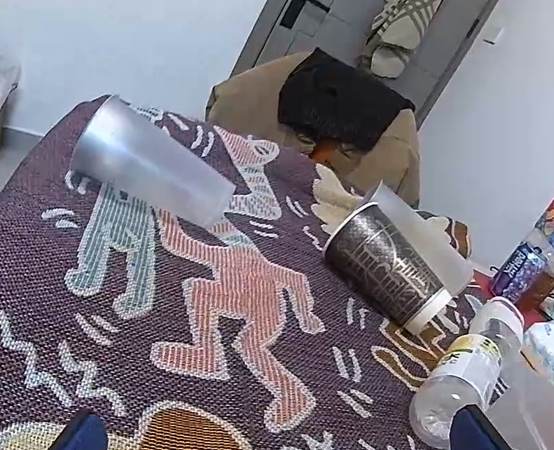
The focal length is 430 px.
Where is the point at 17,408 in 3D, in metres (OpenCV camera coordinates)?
(-0.146, 0.096, 0.191)

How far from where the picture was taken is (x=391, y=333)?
0.440 m

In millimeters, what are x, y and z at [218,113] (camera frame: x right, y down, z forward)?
(-156, -307, 1145)

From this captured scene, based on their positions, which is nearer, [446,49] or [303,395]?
[303,395]

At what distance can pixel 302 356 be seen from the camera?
0.351 meters

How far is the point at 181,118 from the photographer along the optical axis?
0.568 m

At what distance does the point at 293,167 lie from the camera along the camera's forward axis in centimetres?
61.3

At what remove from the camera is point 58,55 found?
1562mm

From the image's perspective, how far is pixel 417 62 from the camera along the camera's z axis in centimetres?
181.7

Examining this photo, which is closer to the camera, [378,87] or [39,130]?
[378,87]

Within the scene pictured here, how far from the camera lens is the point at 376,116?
3.539 ft

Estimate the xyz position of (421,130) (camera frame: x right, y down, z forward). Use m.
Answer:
(0.692, -0.473, 1.986)

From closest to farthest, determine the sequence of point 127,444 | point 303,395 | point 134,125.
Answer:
point 127,444, point 303,395, point 134,125

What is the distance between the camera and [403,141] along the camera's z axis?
41.04 inches

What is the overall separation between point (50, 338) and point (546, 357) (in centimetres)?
63.8

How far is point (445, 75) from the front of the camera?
1.863 meters

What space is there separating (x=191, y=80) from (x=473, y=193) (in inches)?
48.27

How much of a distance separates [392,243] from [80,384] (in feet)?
1.099

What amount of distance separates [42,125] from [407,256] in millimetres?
1804

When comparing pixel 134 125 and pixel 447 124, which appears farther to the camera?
pixel 447 124

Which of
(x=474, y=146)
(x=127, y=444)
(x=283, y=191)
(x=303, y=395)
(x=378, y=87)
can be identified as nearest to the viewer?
(x=127, y=444)

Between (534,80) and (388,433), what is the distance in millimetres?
1571

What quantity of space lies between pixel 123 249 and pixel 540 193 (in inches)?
53.23
